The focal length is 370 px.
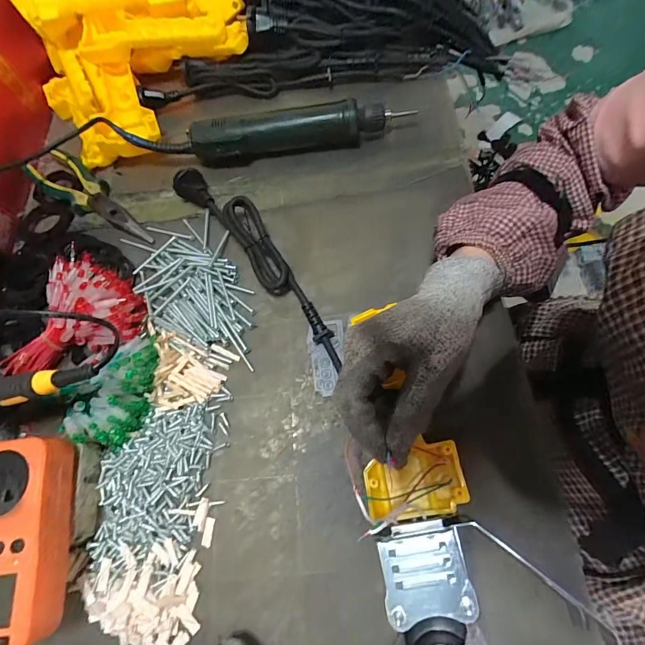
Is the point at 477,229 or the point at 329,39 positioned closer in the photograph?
the point at 477,229

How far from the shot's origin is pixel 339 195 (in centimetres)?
39.5

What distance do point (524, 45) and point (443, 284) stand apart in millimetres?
1666

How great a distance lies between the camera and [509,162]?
34.0 centimetres

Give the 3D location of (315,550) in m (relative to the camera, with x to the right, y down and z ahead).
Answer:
(-0.005, 0.173, 0.280)

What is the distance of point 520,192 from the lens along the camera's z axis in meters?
0.314

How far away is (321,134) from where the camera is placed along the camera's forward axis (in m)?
0.402

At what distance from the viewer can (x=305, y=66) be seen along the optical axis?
444mm

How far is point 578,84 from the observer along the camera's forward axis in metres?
1.368

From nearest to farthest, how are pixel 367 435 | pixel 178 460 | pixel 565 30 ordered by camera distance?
1. pixel 367 435
2. pixel 178 460
3. pixel 565 30

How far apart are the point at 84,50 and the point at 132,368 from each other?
410 millimetres

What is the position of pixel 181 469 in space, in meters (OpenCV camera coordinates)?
(-0.117, 0.122, 0.306)

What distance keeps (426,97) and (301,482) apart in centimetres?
47.9

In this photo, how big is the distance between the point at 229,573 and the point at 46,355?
0.830 feet

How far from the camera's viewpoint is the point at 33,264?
0.381m

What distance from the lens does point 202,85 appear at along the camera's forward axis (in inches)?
18.12

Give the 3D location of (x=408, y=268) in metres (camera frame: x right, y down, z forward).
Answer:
(0.084, -0.053, 0.359)

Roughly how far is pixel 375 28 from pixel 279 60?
0.409 ft

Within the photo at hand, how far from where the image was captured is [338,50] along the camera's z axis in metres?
0.440

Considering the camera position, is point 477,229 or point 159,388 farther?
point 159,388

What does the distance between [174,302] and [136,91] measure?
28.0cm

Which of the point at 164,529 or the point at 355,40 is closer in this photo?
the point at 164,529

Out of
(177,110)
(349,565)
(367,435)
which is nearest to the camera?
(367,435)
